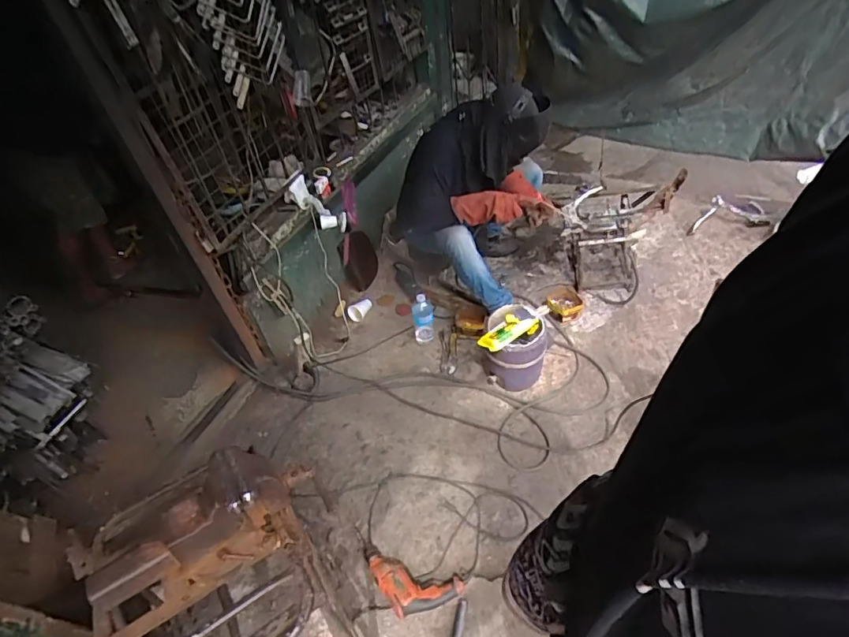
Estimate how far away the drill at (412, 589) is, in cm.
141.2
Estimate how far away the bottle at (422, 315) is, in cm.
193.4
